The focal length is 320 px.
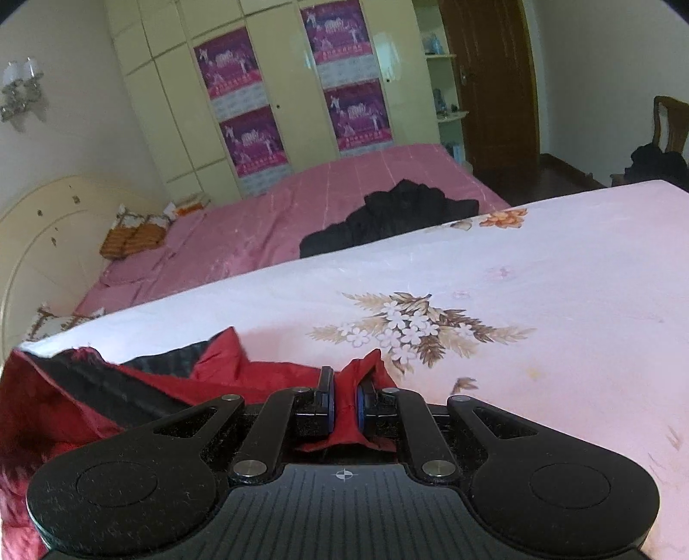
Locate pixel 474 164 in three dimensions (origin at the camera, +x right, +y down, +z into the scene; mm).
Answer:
(1138, -1171, 2465)

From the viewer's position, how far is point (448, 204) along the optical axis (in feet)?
2.84

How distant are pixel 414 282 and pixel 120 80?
2.45 m

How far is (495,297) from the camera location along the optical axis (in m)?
0.30

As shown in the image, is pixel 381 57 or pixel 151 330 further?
pixel 381 57

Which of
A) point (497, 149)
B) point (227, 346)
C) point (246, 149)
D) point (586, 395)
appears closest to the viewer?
point (586, 395)

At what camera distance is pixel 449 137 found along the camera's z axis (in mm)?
2298

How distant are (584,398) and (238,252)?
3.470ft

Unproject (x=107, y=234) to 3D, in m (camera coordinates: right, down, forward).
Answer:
(-1.291, -0.347, 1.362)

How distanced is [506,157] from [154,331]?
3013mm

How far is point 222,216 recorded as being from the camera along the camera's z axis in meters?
1.57

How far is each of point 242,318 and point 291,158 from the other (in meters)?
1.93

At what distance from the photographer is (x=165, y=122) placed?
172.8 cm

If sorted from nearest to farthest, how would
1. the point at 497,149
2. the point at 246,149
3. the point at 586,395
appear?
the point at 586,395
the point at 246,149
the point at 497,149

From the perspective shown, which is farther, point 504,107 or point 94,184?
point 504,107

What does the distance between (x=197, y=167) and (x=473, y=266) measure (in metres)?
2.22

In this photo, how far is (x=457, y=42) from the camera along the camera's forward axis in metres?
1.83

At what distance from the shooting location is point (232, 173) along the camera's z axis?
6.700 ft

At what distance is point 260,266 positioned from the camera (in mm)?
933

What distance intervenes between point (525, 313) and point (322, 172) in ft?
4.82

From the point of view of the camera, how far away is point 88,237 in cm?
122.1

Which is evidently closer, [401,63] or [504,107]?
[401,63]

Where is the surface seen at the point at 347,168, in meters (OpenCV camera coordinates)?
(0.016, -0.646, 1.502)
